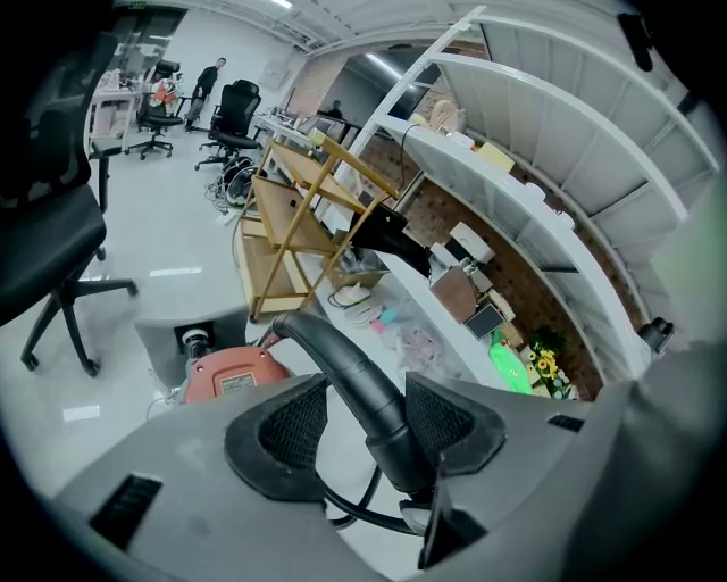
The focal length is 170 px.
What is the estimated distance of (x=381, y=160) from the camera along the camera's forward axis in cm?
128.8

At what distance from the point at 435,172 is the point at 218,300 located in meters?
1.341

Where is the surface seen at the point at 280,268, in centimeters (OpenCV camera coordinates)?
(-54.5, -14.1, 100.6)

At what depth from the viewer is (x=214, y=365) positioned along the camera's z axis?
0.762 ft

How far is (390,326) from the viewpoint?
0.919m

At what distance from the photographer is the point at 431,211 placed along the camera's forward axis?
1103 millimetres

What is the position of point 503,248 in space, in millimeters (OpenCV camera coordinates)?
(811, -256, 850)

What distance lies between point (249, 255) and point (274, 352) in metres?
0.624

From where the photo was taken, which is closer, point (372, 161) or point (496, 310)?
point (496, 310)

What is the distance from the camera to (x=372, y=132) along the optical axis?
1.970 feet

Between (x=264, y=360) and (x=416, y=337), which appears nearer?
(x=264, y=360)

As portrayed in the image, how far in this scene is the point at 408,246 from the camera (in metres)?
0.671

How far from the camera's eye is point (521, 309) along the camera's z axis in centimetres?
81.9

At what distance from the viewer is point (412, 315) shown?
1.115 m

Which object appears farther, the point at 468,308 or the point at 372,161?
the point at 372,161

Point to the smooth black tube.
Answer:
[341,365]

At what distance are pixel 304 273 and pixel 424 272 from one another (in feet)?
2.103

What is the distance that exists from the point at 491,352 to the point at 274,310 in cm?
93.2
